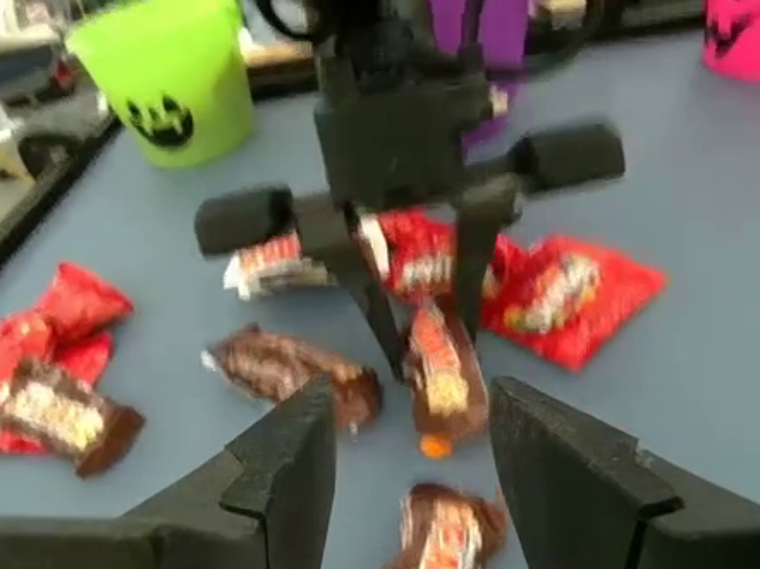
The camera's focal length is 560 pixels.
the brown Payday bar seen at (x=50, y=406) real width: 4 centimetres
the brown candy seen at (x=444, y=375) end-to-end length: 7 centimetres
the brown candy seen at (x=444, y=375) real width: 3 centimetres
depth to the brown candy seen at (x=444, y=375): 24 centimetres
